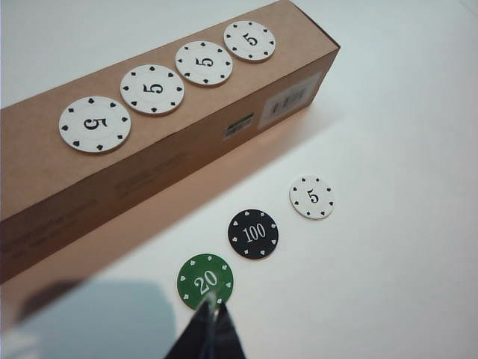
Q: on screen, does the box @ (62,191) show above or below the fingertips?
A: above
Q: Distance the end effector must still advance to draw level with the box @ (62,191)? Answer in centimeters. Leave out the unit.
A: 8.9
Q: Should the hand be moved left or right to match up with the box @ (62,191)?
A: left
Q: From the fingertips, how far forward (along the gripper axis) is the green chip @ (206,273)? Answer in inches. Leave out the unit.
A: 4.4
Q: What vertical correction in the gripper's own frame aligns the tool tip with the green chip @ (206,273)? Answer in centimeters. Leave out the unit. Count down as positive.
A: 9.3
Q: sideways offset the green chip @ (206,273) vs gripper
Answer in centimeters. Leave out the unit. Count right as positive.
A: -1.9
